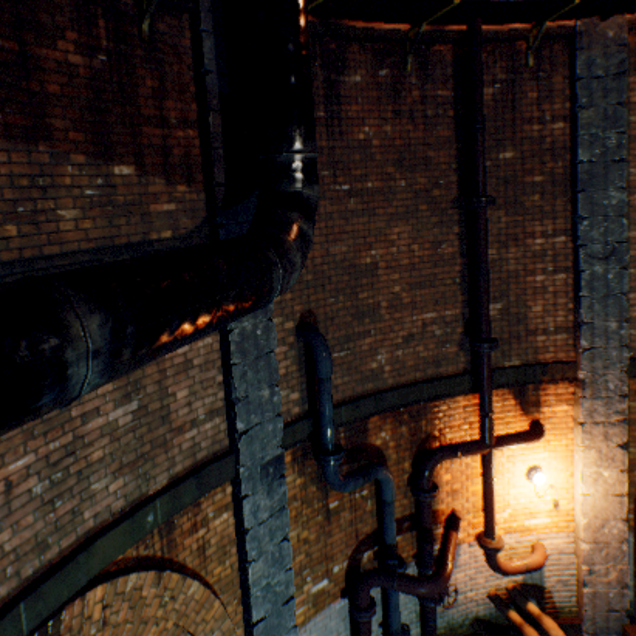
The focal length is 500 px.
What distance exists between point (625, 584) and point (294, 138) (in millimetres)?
8691

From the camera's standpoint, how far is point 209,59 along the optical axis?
15.2 feet

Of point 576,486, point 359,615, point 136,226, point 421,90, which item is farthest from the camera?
point 576,486

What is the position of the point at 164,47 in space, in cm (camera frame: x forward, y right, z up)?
(445, -151, 267)

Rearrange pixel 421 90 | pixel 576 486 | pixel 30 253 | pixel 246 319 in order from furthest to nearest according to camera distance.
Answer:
pixel 576 486, pixel 421 90, pixel 246 319, pixel 30 253

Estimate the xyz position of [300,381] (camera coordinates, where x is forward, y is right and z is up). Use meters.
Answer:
(6.44, -0.25, -0.76)

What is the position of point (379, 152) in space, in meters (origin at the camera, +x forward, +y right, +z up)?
(6.55, 0.81, 2.25)

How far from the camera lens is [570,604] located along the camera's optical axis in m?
9.10

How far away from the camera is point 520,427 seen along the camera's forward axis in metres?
8.27

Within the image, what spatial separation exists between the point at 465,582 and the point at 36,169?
27.8ft

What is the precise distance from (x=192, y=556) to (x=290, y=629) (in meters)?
1.93

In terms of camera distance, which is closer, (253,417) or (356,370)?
(253,417)

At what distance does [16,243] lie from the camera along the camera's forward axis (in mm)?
3451

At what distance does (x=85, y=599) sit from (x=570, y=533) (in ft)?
24.5

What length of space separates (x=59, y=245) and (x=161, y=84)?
192 cm

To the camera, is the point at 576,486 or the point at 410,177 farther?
the point at 576,486

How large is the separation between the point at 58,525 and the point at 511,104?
24.4 ft

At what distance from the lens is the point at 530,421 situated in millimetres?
8252

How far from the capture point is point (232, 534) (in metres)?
5.97

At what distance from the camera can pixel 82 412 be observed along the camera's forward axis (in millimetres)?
4163

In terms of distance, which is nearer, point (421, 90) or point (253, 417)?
point (253, 417)

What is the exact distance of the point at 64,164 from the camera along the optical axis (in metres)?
3.74

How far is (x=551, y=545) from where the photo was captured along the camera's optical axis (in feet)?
29.0
